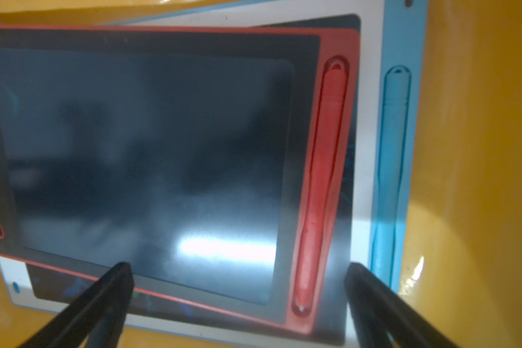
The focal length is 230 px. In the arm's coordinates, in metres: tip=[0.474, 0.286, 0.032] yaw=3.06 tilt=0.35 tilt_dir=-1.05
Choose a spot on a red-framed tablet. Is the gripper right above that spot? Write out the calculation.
Red-framed tablet: at (155, 145)
Spot straight below the gripper: (252, 245)
Gap right in the image ≈ -0.051 m
Gap up in the image ≈ 0.046 m
Image right, in the arm's axes = (cos(yaw), sin(yaw)) = (cos(3.06), sin(3.06)) = (-0.997, 0.082)
Image up, in the arm's axes = (-sin(yaw), cos(yaw)) = (-0.082, -0.997)
Move = gap right × image right + gap up × image up = -0.051 × (-0.997, 0.082) + 0.046 × (-0.082, -0.997) = (0.047, -0.050) m
Goal = tip + move = (0.474, 0.286) + (0.047, -0.050) = (0.521, 0.236) m
Length of the move = √(0.047² + (-0.050)²) = 0.069 m
Lined up (within 0.02 m)? 0.069 ≥ 0.02, so no
